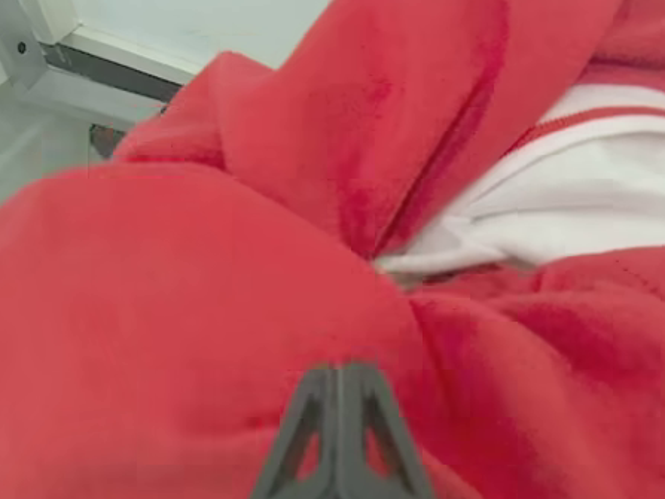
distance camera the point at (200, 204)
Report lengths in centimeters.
15.2 cm

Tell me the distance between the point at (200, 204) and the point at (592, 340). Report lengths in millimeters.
81 mm

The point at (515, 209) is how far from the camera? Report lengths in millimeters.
166 mm

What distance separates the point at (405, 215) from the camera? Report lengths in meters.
0.168 m

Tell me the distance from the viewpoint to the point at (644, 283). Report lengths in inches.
5.7 in

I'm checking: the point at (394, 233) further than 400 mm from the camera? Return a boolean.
false

